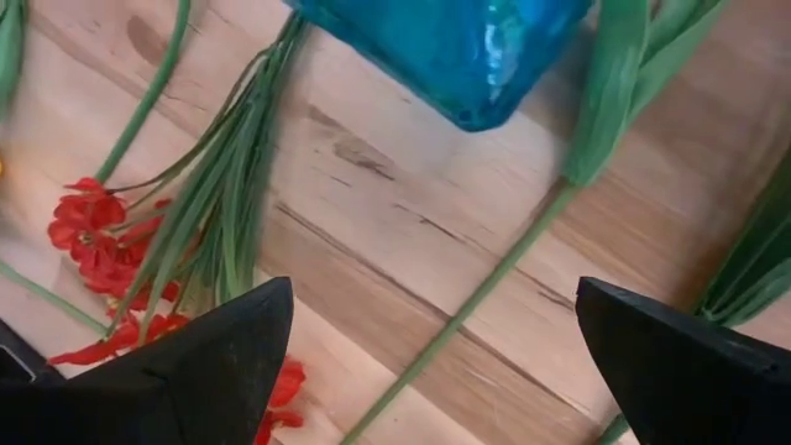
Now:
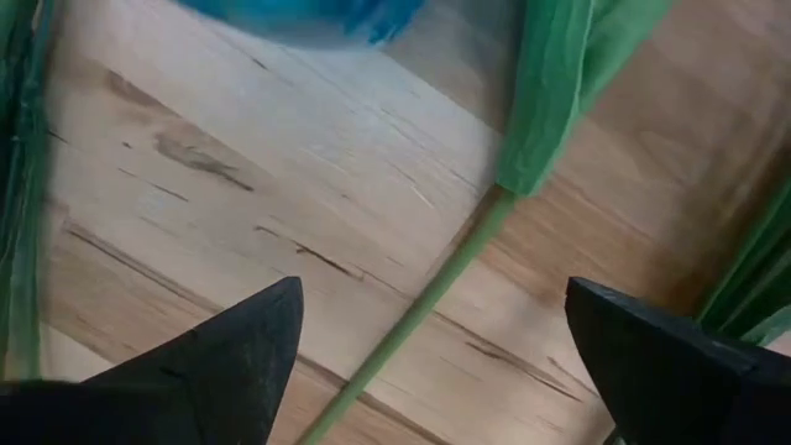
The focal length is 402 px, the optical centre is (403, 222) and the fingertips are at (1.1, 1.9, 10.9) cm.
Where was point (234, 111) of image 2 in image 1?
[387, 129]
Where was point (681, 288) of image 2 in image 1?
[710, 258]
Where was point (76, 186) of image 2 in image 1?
[284, 177]
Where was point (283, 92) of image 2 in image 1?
[419, 117]
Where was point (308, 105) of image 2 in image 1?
[434, 125]
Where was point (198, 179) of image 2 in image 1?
[359, 173]
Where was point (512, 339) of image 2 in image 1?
[572, 290]
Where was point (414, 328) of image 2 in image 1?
[500, 279]
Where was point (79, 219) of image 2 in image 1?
[284, 199]
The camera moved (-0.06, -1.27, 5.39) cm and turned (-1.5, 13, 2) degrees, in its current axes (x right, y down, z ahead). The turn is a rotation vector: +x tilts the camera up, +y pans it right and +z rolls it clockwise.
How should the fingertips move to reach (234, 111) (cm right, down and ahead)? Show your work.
Match in image 1: (387, 129)
Lens distortion: small
Corrected for the turn = (387, 129) rotated by (1.5, -13, -2) degrees = (289, 116)
Disparity in x = 289 - 234 = 55 px
Pixels from centre = 289 - 403 = -114 px
Depth = (focal length * move right - pixels from centre * move ahead) / disparity = (402 * (-0.06) - (-114) * 5.39) / 55 = (-24.12 - (-614.46)) / 55 = 590.34 / 55 = 10.7 cm
Right of the camera = (x - centre x) * depth / focal length = (234 - 403) * 10.7 / 402 = -4.5 cm
Down from the camera = (y - centre y) * depth / focal length = (111 - 222) * 10.7 / 402 = -3.0 cm
Offset = (right, down, depth) - fingertips = (-4.5, -3.0, 10.7) - (1.1, 1.9, 10.9) = (-5.6, -4.9, -0.2) cm
Would closing now pinch that exact spot? no
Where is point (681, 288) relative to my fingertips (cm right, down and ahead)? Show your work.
Match in image 1: (710, 258)
Lens distortion: small
Corrected for the turn = (710, 258) rotated by (1.5, -13, -2) degrees = (585, 236)
Disparity in x = 585 - 681 = -96 px
Pixels from centre = 585 - 403 = 182 px
Depth = (focal length * move right - pixels from centre * move ahead) / disparity = (402 * (-0.06) - 182 * 5.39) / (-96) = (-24.12 - 980.98) / (-96) = -1005.1 / (-96) = 10.5 cm
Right of the camera = (x - centre x) * depth / focal length = (681 - 403) * 10.5 / 402 = 7.3 cm
Down from the camera = (y - centre y) * depth / focal length = (288 - 222) * 10.5 / 402 = 1.7 cm
Offset = (right, down, depth) - fingertips = (7.3, 1.7, 10.5) - (1.1, 1.9, 10.9) = (6.2, -0.2, -0.4) cm
Would closing now pinch that exact spot? no
